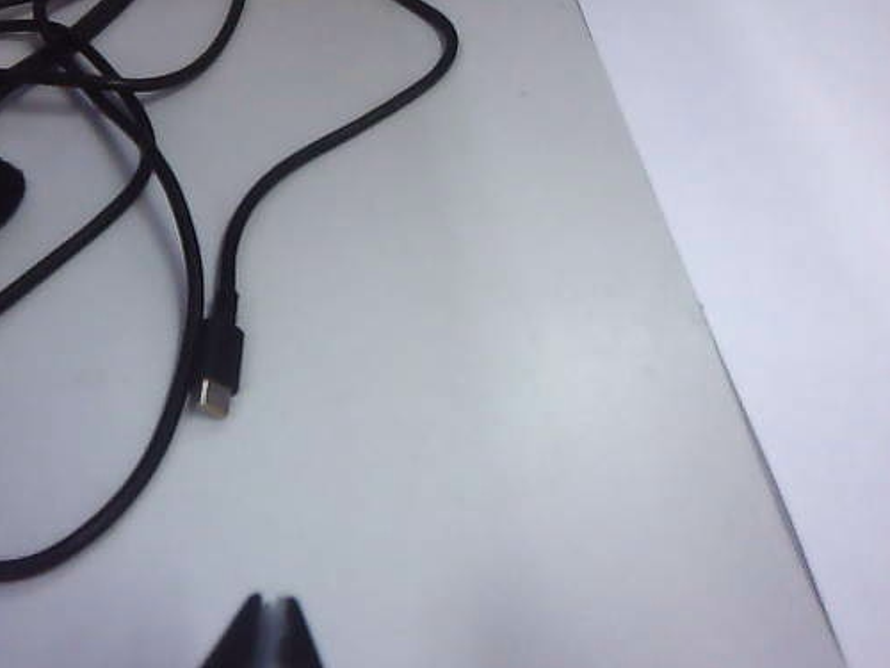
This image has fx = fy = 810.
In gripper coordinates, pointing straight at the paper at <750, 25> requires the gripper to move up.
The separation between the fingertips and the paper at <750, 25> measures 26.6 centimetres.
